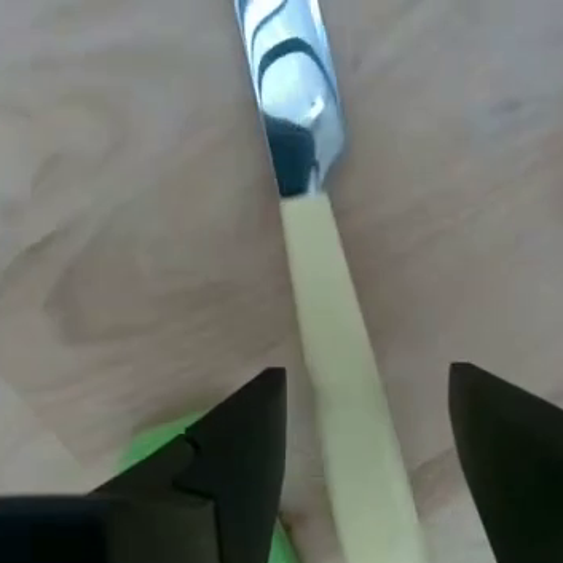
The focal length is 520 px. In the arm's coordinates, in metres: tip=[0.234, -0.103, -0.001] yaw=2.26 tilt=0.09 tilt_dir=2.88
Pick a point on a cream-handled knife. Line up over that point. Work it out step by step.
Cream-handled knife: at (327, 345)
Spot straight below the gripper: (363, 382)
Error right in the picture ~ -0.007 m
Error up in the picture ~ 0.009 m
Picture right, in the arm's axes = (cos(yaw), sin(yaw)) = (cos(2.26), sin(2.26)) = (-0.636, 0.772)
Picture up, in the arm's axes = (-sin(yaw), cos(yaw)) = (-0.772, -0.636)
Move = error right * picture right + error up * picture up = -0.007 * (-0.636, 0.772) + 0.009 * (-0.772, -0.636) = (-0.002, -0.011) m
Target = tip + move = (0.234, -0.103) + (-0.002, -0.011) = (0.232, -0.114) m
Length of the move = sqrt((-0.002)**2 + (-0.011)**2) = 0.011 m
Lined up already (within 0.02 m)? 0.011 < 0.02, so yes
